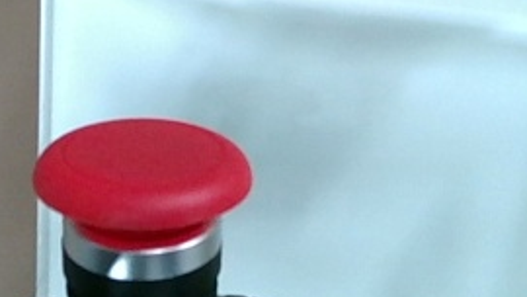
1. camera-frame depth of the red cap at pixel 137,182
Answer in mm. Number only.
135
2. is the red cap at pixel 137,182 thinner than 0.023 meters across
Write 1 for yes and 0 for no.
0
